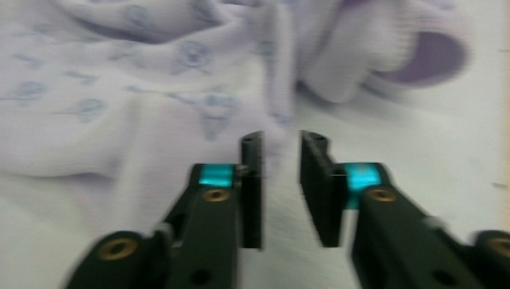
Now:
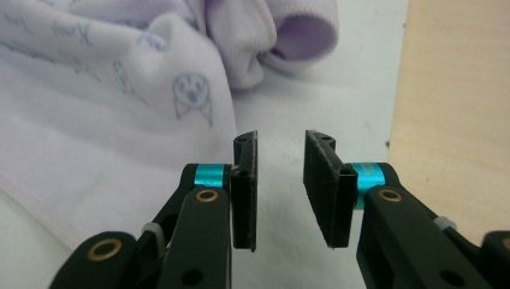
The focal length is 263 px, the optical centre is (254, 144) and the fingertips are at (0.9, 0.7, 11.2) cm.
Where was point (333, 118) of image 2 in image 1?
[432, 147]
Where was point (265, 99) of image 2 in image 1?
[350, 115]
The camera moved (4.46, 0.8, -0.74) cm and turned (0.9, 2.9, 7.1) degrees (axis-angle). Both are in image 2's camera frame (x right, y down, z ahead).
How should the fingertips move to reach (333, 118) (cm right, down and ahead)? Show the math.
Match in image 1: (432, 147)
Lens distortion: small
Corrected for the turn = (432, 147) rotated by (-0.9, -2.9, -7.1) degrees = (412, 130)
Disparity in x = 412 − 333 = 79 px
Pixels from centre = 412 − 254 = 158 px
Depth = (focal length × move right − pixels from centre × move ahead) / disparity = (263 × 4.46 − 158 × (-0.74)) / 79 = (1172.98 − (-116.92)) / 79 = 1289.9 / 79 = 16.3 cm
Right of the camera = (x − centre x) × depth / focal length = (333 − 254) × 16.3 / 263 = 4.9 cm
Down from the camera = (y − centre y) × depth / focal length = (118 − 144) × 16.3 / 263 = -1.6 cm
Offset = (right, down, depth) − fingertips = (4.9, -1.6, 16.3) − (0.9, 0.7, 11.2) = (4.0, -2.3, 5.1) cm
Is that point where the fingertips would close? no
